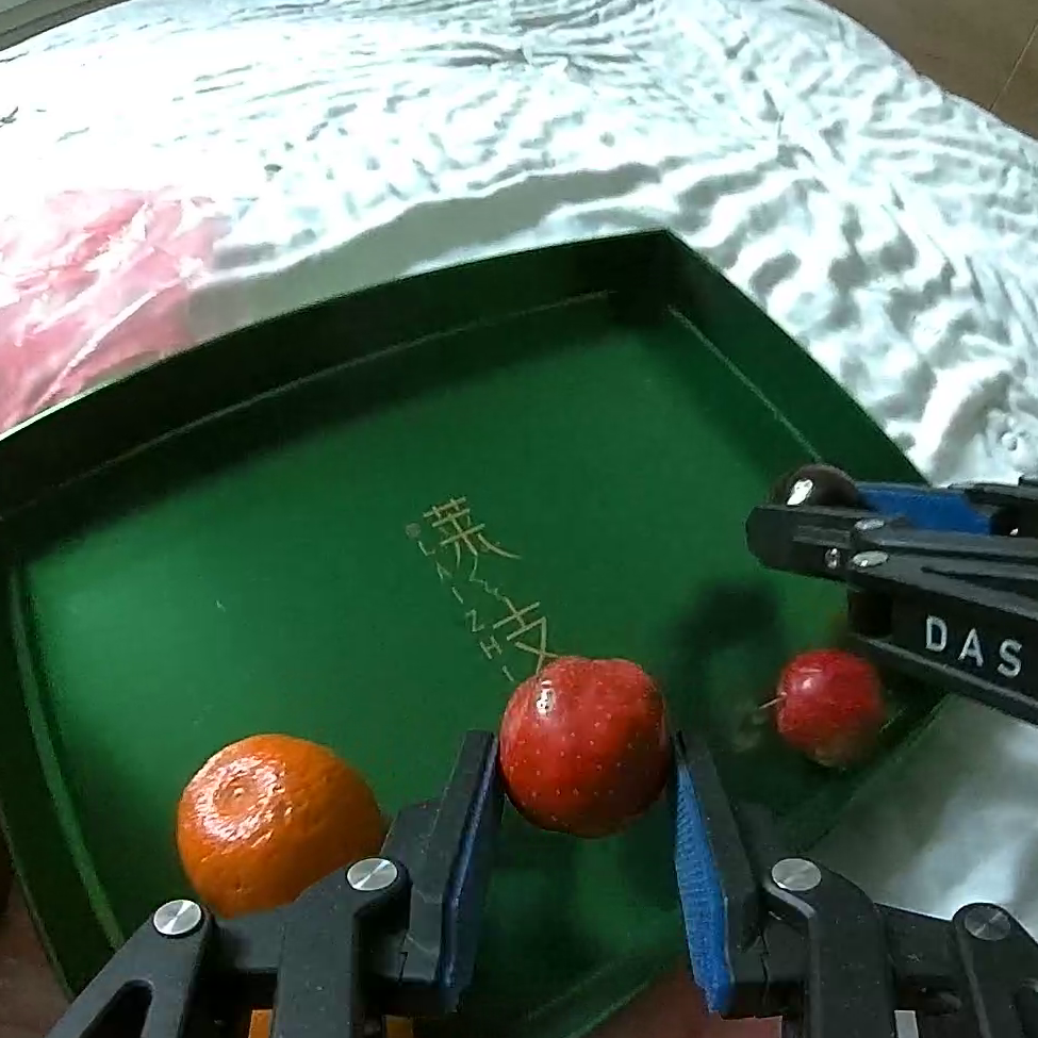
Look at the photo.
In this photo, the way the green tray at (341,520) must go, left or right, to reach the red fruit at (583,736) is right.
The answer for where the red fruit at (583,736) is vertically in the image relative to the green tray at (341,520) is down.
depth from camera, the green tray at (341,520) vs the red fruit at (583,736): farther
